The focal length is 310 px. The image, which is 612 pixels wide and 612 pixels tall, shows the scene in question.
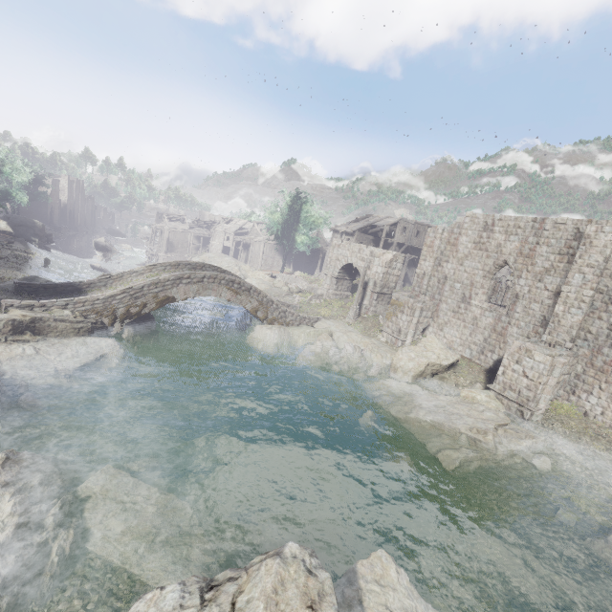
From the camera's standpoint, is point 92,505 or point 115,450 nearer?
point 92,505

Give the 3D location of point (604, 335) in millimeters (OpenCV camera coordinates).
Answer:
(15053, 1469, 15414)

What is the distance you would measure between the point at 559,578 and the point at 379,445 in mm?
6337

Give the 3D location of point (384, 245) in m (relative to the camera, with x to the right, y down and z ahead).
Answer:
(10.77, -8.29, 41.78)

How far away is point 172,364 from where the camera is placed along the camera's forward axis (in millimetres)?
17422

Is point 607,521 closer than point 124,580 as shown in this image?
No

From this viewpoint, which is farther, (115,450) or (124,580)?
(115,450)

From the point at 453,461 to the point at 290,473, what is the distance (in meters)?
6.57

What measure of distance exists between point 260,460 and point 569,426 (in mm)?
15073

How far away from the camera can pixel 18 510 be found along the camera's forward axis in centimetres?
688

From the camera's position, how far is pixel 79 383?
1332 cm

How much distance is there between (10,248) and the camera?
33.8 metres

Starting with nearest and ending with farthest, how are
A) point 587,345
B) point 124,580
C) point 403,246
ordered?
1. point 124,580
2. point 587,345
3. point 403,246

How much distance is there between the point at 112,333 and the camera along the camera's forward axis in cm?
1820

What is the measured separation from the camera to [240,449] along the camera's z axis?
12.1 m

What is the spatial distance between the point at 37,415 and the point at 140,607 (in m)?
9.34

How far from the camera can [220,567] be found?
7.72 meters

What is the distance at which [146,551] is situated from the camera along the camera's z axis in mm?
7578

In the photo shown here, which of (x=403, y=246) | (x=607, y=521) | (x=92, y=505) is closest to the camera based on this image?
(x=92, y=505)

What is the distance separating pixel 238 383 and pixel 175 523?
869 centimetres

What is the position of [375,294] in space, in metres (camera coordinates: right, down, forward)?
(6.33, -1.09, 27.94)

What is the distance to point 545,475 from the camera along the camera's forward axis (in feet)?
40.6

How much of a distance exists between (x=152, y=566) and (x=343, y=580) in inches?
178
